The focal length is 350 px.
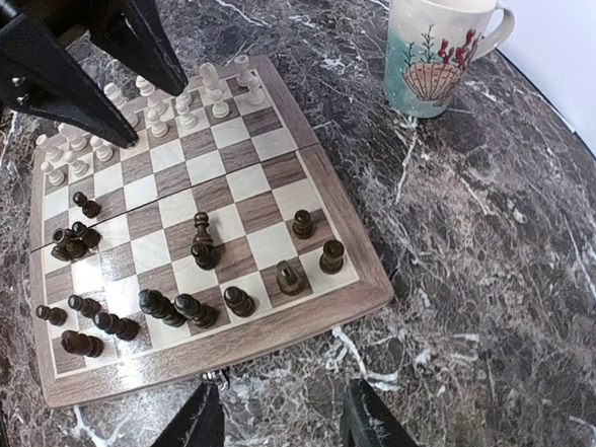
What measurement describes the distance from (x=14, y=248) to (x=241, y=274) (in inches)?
10.46

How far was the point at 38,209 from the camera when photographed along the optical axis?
27.6cm

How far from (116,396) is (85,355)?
0.128 feet

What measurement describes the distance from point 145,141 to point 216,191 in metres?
0.098

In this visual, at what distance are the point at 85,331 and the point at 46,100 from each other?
179mm

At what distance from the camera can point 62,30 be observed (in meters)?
0.134

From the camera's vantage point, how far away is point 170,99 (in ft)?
1.077

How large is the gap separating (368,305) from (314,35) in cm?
34.4

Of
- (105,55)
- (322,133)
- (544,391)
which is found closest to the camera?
(544,391)

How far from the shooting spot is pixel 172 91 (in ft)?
0.516

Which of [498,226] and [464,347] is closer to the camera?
[464,347]

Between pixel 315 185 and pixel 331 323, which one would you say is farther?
pixel 315 185

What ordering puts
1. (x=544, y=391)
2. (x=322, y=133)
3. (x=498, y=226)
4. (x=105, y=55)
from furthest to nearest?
(x=105, y=55)
(x=322, y=133)
(x=498, y=226)
(x=544, y=391)

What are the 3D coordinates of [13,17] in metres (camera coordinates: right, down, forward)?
(-0.107, -0.079, 0.085)

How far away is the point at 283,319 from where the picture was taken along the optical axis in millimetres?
232

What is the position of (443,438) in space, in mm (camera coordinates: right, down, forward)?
(111, 161, 212)

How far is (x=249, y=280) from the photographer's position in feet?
0.803

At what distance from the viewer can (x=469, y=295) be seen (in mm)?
259

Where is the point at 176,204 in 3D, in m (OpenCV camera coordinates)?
(-0.099, -0.016, 0.272)

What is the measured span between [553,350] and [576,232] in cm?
12.5

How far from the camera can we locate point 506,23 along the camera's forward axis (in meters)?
0.261

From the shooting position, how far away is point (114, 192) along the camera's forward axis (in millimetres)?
280
